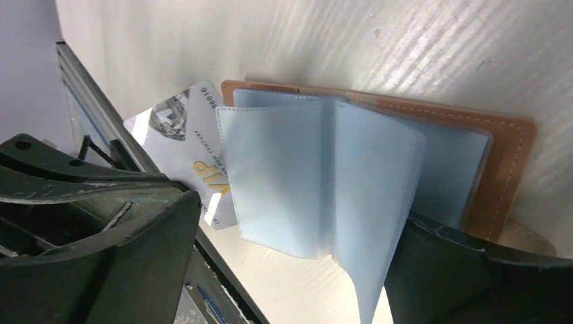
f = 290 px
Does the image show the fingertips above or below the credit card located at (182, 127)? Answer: In the image, the fingertips are below the credit card located at (182, 127).
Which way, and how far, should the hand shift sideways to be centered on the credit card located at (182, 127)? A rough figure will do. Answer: About 5 centimeters left.
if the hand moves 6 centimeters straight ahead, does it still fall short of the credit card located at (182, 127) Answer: no
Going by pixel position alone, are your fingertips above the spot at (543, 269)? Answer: Yes.
